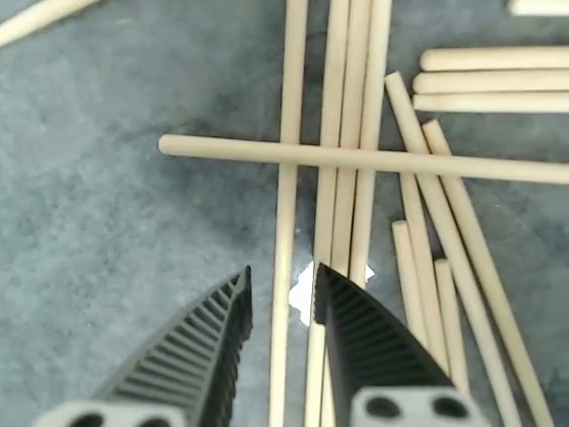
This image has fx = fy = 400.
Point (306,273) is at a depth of 13.8 centimeters.
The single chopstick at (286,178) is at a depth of 12.6 centimeters.
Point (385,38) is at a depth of 11.0 centimeters.
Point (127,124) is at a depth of 12.6 centimeters.
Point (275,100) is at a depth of 12.1 centimeters.
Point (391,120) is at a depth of 12.0 centimeters.
